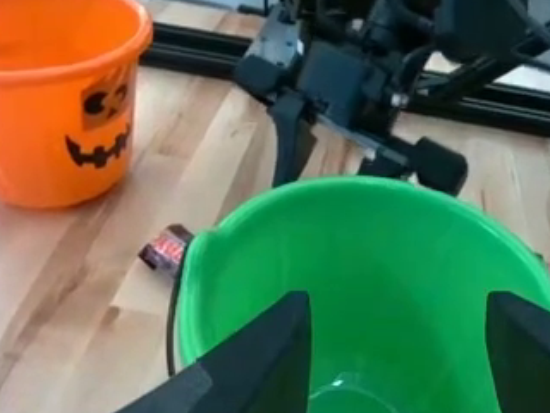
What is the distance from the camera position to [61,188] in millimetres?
432

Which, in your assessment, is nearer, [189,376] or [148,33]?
[189,376]

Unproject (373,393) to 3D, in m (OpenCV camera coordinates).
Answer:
(0.060, 0.113, 0.331)

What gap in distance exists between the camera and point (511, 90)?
0.621m

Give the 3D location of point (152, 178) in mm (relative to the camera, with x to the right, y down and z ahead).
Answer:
(-103, -24, 493)

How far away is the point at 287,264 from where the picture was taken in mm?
301

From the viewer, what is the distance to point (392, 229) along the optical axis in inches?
11.95

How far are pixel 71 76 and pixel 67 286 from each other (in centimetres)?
14.0

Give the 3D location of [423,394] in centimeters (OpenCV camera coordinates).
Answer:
(8.7, 11.0, 31.4)

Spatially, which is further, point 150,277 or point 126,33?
point 126,33

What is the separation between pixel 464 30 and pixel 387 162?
102 mm

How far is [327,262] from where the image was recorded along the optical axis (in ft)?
1.028

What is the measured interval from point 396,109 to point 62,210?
0.879 feet

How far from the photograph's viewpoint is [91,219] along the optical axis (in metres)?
0.451

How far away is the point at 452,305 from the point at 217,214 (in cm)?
22.5

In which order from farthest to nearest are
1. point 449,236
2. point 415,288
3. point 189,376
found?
1. point 415,288
2. point 449,236
3. point 189,376

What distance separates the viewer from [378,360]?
1.097 feet

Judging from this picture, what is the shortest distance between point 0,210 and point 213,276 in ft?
0.904

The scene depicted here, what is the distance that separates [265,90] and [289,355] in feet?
1.137

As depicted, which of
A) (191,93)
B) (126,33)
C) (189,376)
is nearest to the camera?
(189,376)

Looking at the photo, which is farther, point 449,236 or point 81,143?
point 81,143

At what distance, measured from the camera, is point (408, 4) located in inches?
14.16

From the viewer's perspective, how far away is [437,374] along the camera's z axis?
0.307m
